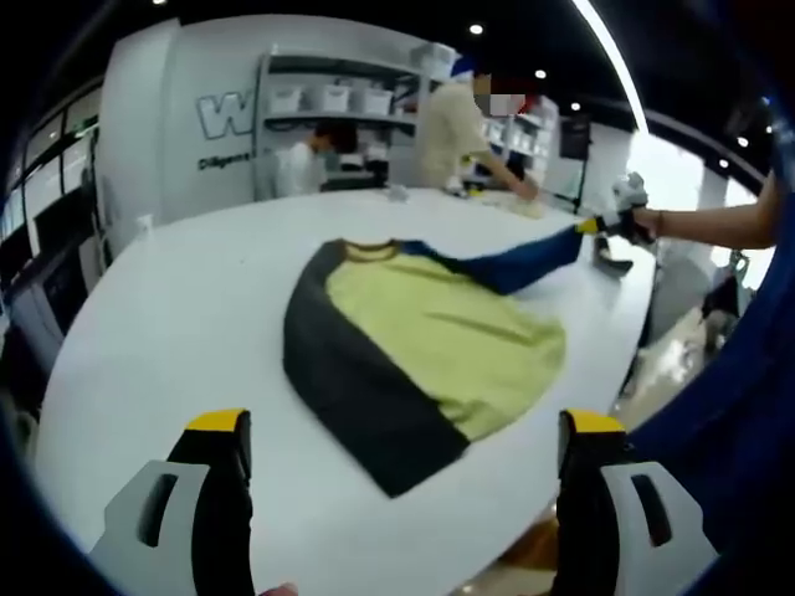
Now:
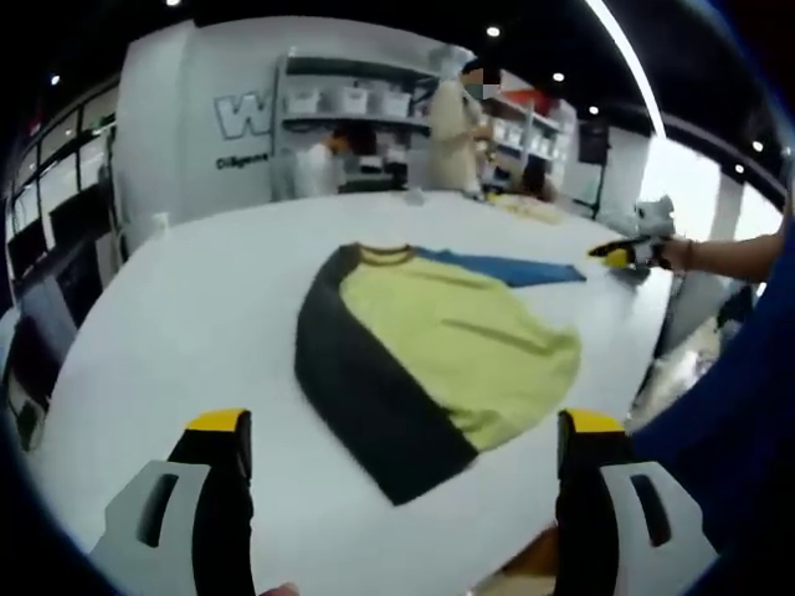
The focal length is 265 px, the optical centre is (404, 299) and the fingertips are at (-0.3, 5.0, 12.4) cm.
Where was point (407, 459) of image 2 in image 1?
[400, 452]
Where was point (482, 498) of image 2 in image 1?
[478, 486]
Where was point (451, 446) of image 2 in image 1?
[443, 437]
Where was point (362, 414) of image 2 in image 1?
[353, 407]
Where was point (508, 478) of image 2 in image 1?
[501, 465]
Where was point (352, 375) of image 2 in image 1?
[341, 370]
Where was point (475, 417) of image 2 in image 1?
[464, 408]
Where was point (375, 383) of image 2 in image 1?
[365, 377]
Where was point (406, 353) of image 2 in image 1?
[394, 346]
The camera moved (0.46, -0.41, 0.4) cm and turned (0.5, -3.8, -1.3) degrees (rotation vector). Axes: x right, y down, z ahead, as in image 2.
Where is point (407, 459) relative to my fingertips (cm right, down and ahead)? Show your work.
Same point in image 1: (400, 452)
Lens distortion: too large to triangulate
Estimated depth ≈ 19.8 cm
Right of the camera ≈ 0.3 cm
Down from the camera ≈ 13.8 cm
Offset = (right, down, depth) - fingertips = (0.3, 13.8, 19.8) - (-0.3, 5.0, 12.4) = (0.6, 8.8, 7.4) cm
If I closed now, would that point be between the fingertips? no
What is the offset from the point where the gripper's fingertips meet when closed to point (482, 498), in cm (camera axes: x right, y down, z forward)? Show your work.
Same point in image 1: (478, 486)
Lens distortion: too large to triangulate
Estimated depth ≈ 17.2 cm
Right of the camera ≈ 6.7 cm
Down from the camera ≈ 17.1 cm
Offset = (right, down, depth) - fingertips = (6.7, 17.1, 17.2) - (-0.3, 5.0, 12.4) = (7.0, 12.1, 4.8) cm
If I closed now, would that point be between the fingertips? no
